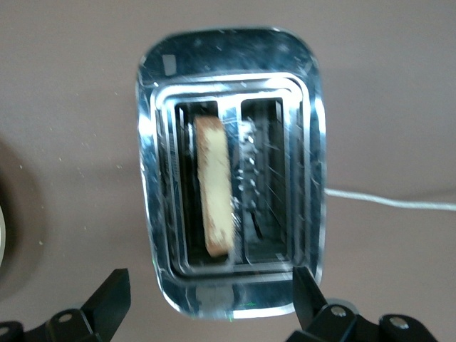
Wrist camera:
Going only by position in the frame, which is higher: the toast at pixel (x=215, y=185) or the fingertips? The toast at pixel (x=215, y=185) is higher in the frame.
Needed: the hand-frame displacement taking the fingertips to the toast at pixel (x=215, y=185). About 0.0 inches right, 1.7 inches up and 2.1 inches forward.
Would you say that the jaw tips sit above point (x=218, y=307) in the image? Yes.
